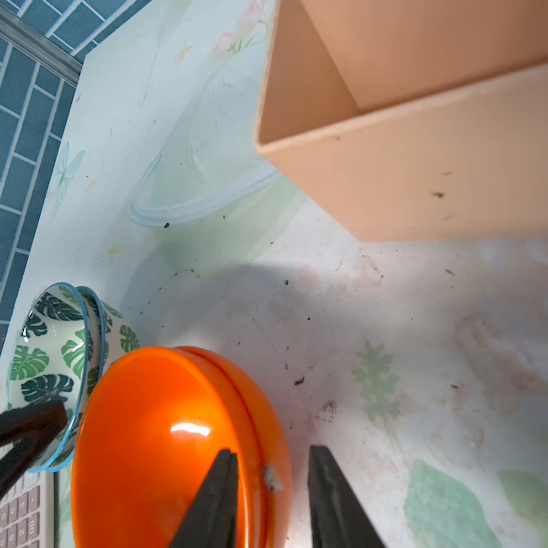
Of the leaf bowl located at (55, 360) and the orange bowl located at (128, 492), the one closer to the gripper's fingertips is the orange bowl.
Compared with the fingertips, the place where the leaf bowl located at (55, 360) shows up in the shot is higher.
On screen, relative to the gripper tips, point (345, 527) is lower.
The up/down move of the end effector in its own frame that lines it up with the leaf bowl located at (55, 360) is 9.0 cm down.
